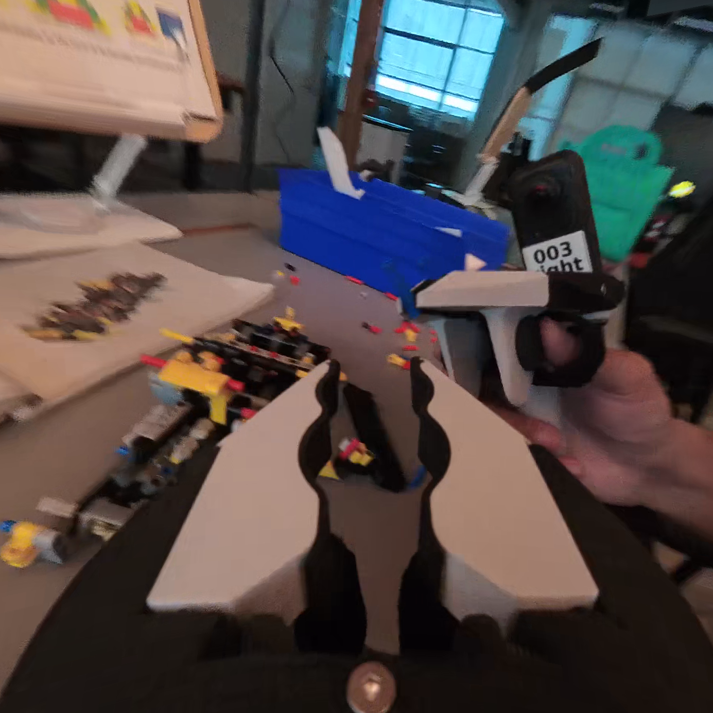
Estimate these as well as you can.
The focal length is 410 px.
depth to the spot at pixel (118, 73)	0.46 meters
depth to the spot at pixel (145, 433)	0.20 meters
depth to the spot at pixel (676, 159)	4.98 meters
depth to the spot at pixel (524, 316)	0.19 meters
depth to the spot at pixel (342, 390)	0.34 meters
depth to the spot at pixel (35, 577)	0.18 meters
